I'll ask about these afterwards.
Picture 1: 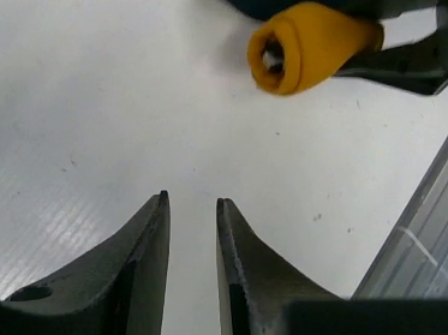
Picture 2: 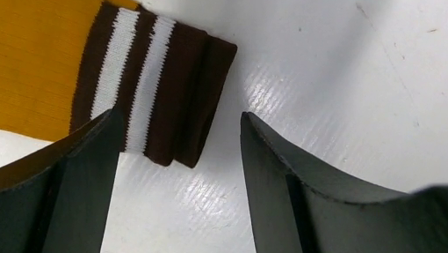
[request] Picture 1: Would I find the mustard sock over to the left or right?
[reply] Right
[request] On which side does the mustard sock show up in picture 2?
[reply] Left
